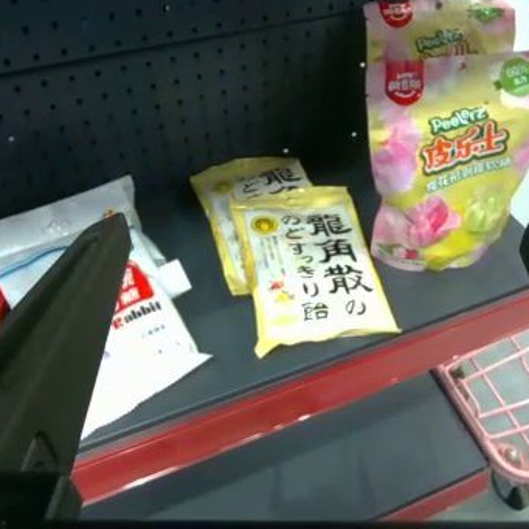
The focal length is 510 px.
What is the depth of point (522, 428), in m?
0.86
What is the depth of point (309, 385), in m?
0.45
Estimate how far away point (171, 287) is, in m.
0.47
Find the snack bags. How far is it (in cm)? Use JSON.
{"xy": [307, 258], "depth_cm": 49.6}
